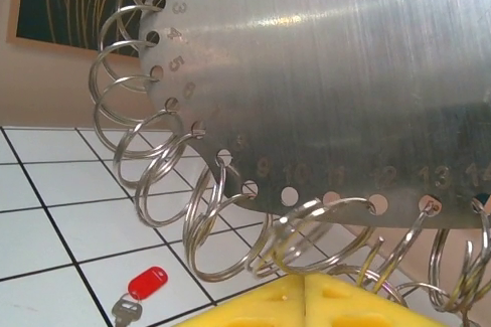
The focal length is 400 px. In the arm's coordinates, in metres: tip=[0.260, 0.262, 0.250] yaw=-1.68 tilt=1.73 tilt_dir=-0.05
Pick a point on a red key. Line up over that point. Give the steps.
Red key: at (152, 279)
Where the gripper would land: (305, 296)
Offset right in the picture ≈ -0.077 m
Offset up in the picture ≈ 0.265 m
Picture right, in the arm's axes = (cos(yaw), sin(yaw)) = (cos(-1.68), sin(-1.68)) = (-0.109, -0.994)
Picture up, in the arm's axes = (-sin(yaw), cos(yaw)) = (0.994, -0.109)
Move = offset right × picture right + offset up × picture up = -0.077 × (-0.109, -0.994) + 0.265 × (0.994, -0.109) = (0.272, 0.048) m
New position = tip + move = (0.260, 0.262) + (0.272, 0.048) = (0.532, 0.310) m
Length of the move = √(0.272² + 0.048²) = 0.276 m
Lined up before the move (within 0.02 m)? 0.276 ≥ 0.02, so no
